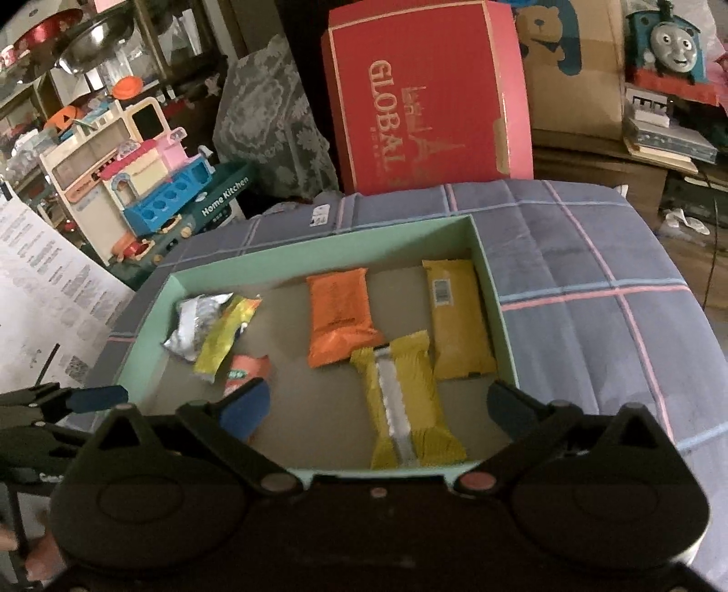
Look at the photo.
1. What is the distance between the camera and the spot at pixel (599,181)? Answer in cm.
49.9
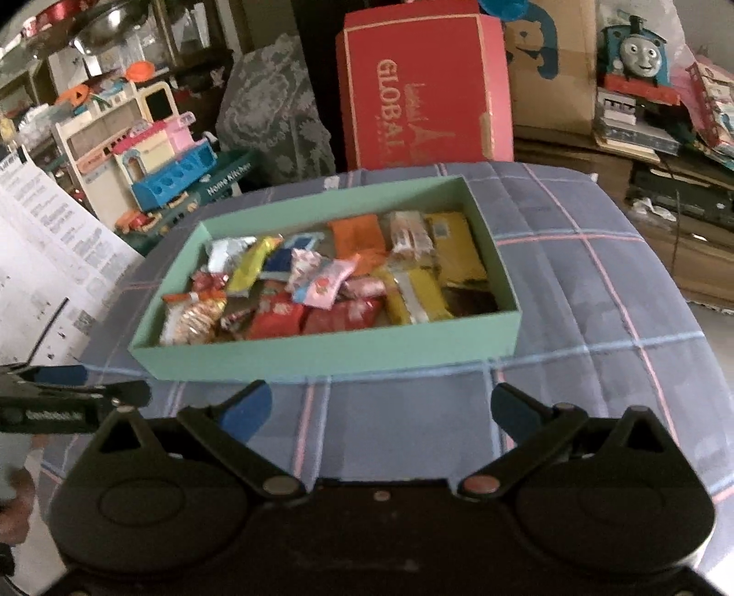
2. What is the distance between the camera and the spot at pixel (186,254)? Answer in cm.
40.5
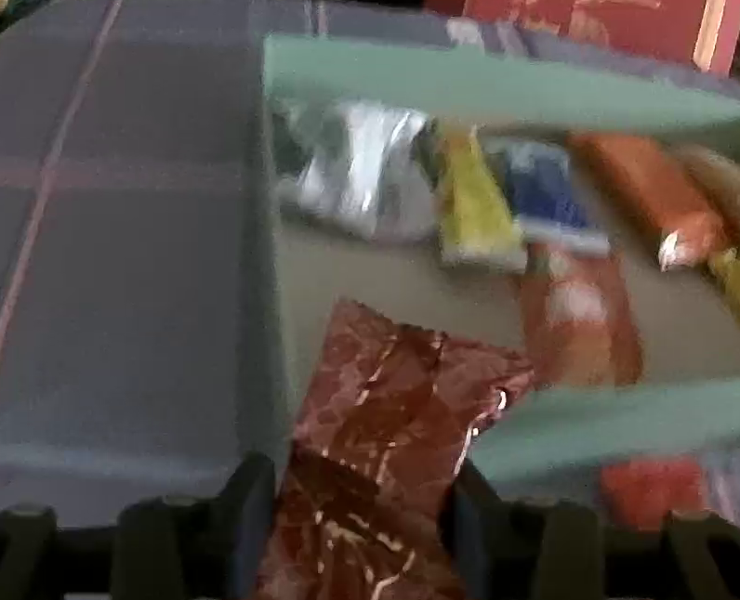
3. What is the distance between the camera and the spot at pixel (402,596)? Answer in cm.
12.7
